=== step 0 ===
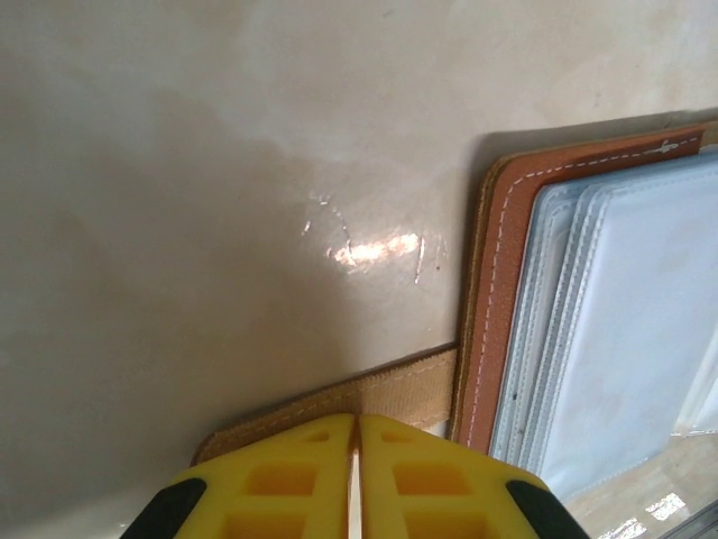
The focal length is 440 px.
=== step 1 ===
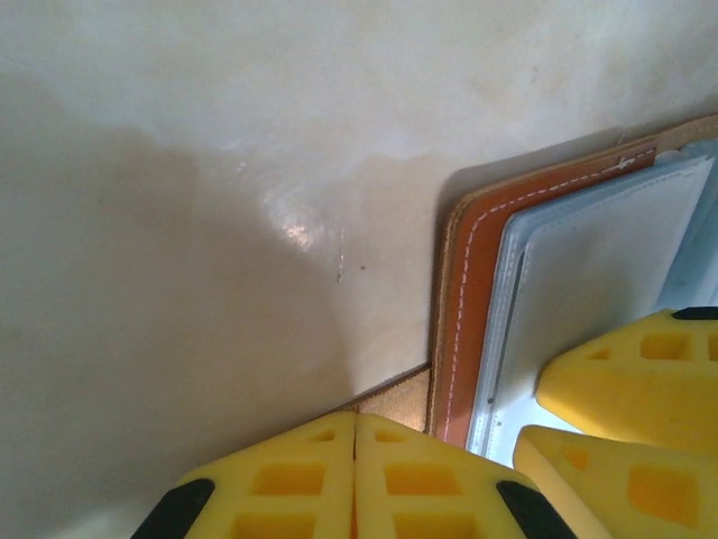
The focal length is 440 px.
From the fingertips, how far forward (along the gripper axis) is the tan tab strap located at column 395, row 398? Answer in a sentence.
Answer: In the pointing direction, the distance still to close between the jaws and the tan tab strap located at column 395, row 398 is 0.2 inches.
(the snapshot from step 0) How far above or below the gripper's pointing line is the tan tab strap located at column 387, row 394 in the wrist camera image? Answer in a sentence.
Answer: Aligning the fingers with the tan tab strap located at column 387, row 394, as seen in the wrist camera, takes a vertical move of 0.3 inches up.
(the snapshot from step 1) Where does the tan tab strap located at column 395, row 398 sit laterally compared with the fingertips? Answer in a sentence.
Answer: The left-right offset of the tan tab strap located at column 395, row 398 with respect to the end effector is 0.3 inches to the right.
